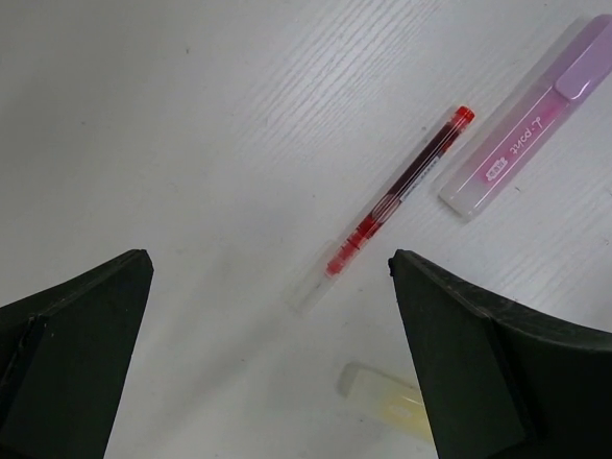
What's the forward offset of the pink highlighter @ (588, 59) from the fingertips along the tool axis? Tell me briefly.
I'd say 3.9 inches.

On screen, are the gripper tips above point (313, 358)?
Yes.

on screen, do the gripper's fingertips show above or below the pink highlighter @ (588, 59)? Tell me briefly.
The gripper's fingertips appear below the pink highlighter @ (588, 59) in the picture.

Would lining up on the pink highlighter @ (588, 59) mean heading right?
Yes

